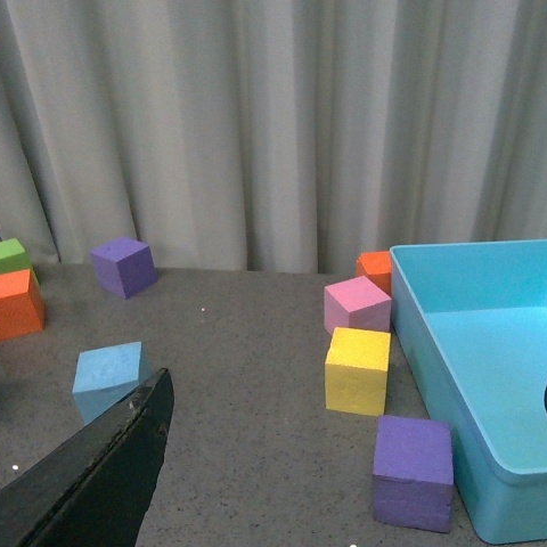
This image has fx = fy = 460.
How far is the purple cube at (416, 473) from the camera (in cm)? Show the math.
Actual span ≈ 5.6 cm
Opposite edges: (374, 470), (452, 477)
Span in the image = √((452 - 374)² + (477 - 470)²) = 78 px
Depth = focal length · actual span / span in the image = 460 · 5.6 / 78 = 33.0 cm
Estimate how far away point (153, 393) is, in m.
0.088
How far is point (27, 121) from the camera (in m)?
0.632
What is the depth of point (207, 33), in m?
0.549
